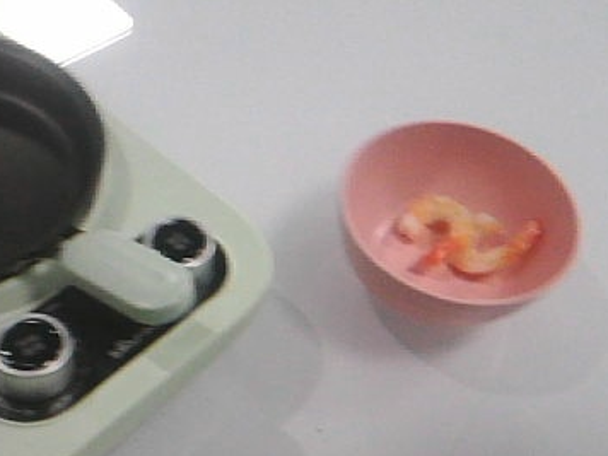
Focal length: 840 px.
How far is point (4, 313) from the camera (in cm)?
38.1
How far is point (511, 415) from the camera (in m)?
0.461
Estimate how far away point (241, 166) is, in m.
0.541
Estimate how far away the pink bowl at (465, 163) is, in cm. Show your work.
True size ≈ 13.3 cm
Edges: (346, 175), (576, 252)
Size in pixels = √((576 − 346)² + (252 − 175)²) = 243 px
Distance from the camera = focal length × true size ÷ size in pixels = 840 × 13.3 ÷ 243 = 46.0 cm
